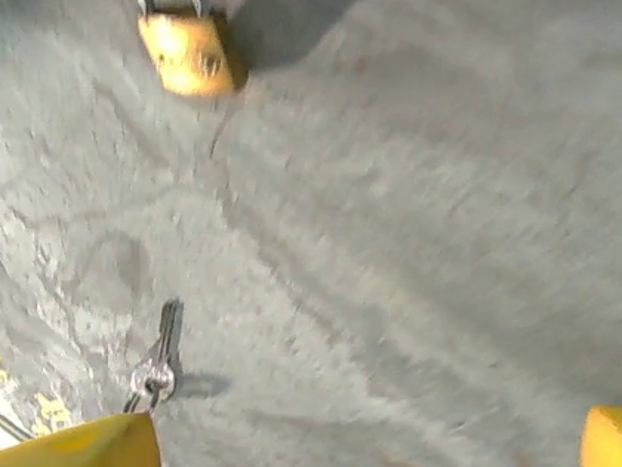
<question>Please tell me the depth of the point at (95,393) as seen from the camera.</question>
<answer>21.8 centimetres.</answer>
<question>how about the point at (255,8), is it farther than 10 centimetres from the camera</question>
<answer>yes</answer>
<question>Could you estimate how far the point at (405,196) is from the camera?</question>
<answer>About 17.1 centimetres.</answer>
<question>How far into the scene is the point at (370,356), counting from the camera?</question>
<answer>17.4 centimetres or so.</answer>
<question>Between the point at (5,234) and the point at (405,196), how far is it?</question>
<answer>Estimated: 16.2 centimetres.</answer>
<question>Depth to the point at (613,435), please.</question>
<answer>Approximately 8.0 centimetres.</answer>
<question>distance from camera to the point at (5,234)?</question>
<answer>Approximately 23.7 centimetres.</answer>
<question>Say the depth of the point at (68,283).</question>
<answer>It's roughly 22.4 centimetres from the lens.</answer>
